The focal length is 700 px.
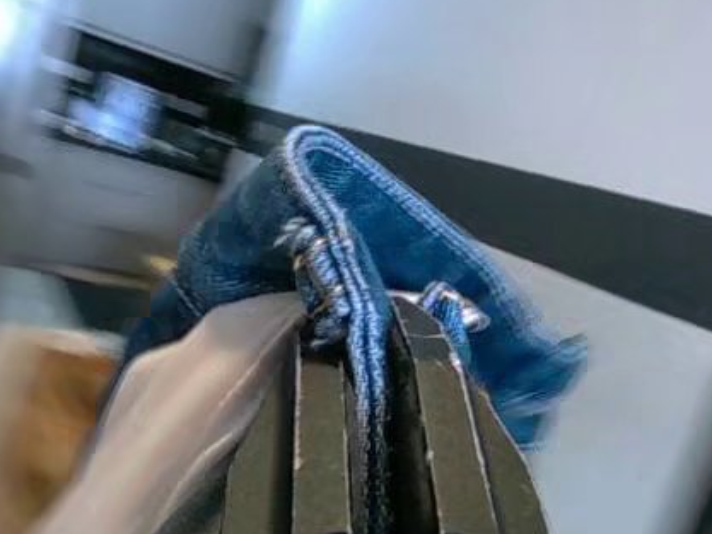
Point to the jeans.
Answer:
(349, 210)

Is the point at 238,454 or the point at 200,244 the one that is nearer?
the point at 238,454

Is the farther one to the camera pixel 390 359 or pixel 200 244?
pixel 200 244

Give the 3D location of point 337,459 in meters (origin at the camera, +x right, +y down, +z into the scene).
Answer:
(-0.002, 0.020, 0.073)

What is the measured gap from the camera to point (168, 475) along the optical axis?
102 mm

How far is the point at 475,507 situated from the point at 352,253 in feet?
0.135

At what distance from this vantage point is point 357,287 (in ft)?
0.308

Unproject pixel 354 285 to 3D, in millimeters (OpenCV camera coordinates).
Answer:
(0, 2, 94)

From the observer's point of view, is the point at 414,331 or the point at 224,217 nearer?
the point at 414,331

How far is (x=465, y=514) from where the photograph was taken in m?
0.070

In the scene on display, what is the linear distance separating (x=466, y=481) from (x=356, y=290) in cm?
3.0

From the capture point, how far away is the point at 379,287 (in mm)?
96

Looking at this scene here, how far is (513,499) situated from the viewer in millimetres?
73

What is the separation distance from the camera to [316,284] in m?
0.096

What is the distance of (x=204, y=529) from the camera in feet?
0.313

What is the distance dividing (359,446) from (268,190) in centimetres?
5.4

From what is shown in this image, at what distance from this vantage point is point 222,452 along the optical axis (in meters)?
0.099
